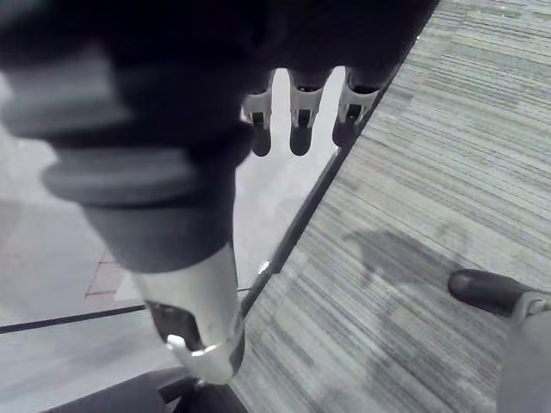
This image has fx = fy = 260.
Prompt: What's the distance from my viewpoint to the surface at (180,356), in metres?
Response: 0.084 metres.

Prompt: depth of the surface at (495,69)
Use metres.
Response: 0.540 metres.

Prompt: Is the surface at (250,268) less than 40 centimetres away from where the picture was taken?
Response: Nope.

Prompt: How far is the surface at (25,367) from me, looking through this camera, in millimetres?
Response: 344 millimetres.

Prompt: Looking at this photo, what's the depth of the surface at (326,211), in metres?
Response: 0.696 metres.

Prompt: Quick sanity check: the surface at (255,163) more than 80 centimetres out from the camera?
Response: Nope.

